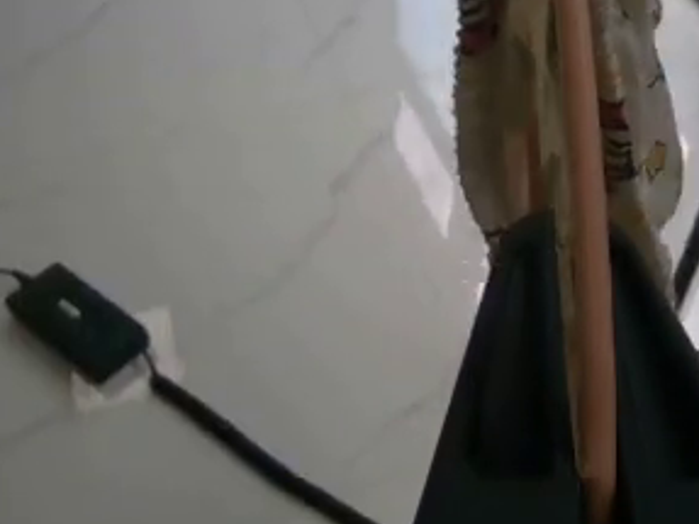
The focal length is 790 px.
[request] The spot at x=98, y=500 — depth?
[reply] About 1.157m.
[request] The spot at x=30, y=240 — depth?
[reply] About 1.449m.
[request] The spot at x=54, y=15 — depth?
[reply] About 1.826m.
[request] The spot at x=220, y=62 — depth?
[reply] About 1.705m.
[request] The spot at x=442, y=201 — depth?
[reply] About 1.444m.
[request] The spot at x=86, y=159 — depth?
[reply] About 1.554m.
